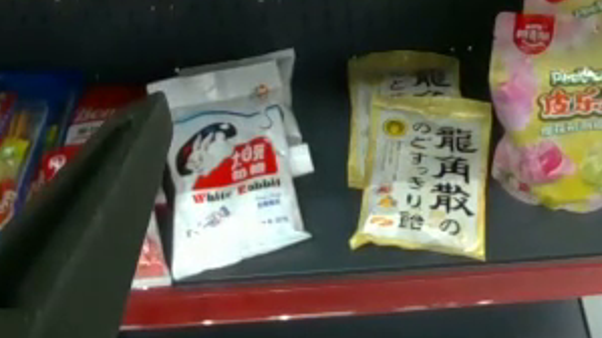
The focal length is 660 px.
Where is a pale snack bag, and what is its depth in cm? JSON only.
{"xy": [427, 131], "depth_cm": 72.3}
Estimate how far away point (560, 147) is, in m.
0.63
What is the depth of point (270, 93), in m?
0.73
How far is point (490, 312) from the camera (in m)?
1.04
